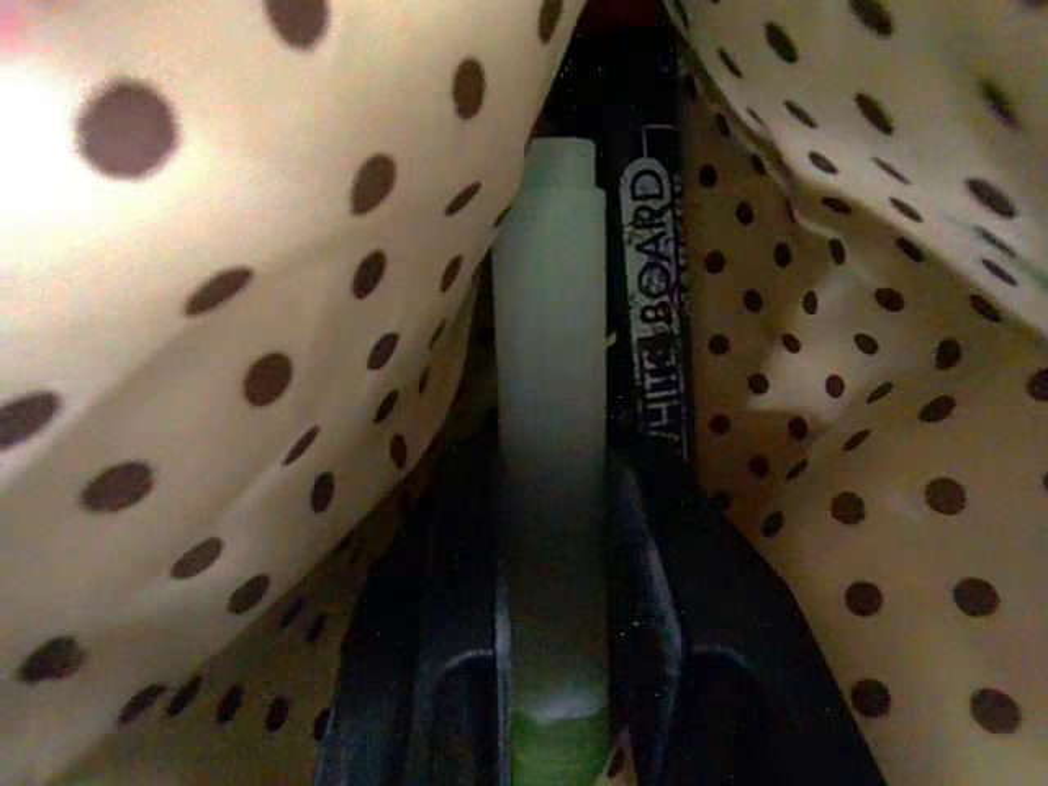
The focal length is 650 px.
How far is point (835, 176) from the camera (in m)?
0.074
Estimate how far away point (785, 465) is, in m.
0.097
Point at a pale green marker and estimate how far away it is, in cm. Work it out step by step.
Location: (555, 424)
Opposite edges: (501, 462), (604, 461)
Size in the image = sqrt((604 - 501)**2 + (462 - 461)**2) = 103 px
Real size ~ 1.4 cm
Depth = focal length * real size / size in the image = 650 * 1.4 / 103 = 8.8 cm
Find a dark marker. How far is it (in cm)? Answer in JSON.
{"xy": [652, 293], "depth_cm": 10.3}
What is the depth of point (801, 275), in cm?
9.6
